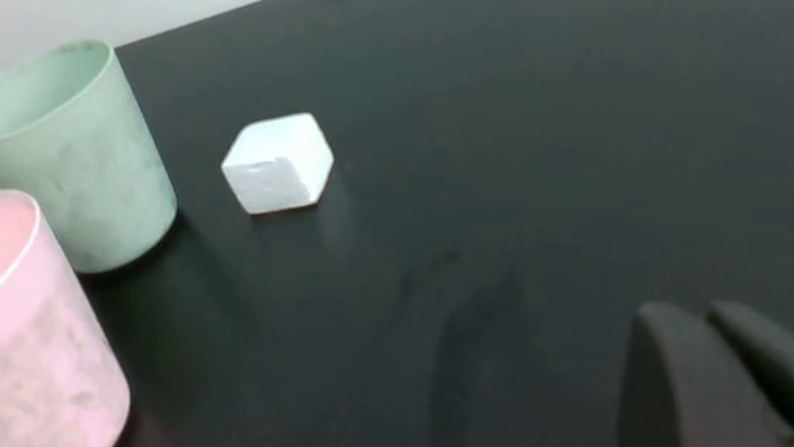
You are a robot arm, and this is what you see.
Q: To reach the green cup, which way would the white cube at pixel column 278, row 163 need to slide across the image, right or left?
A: Left
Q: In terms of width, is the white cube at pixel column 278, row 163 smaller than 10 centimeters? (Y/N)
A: Y
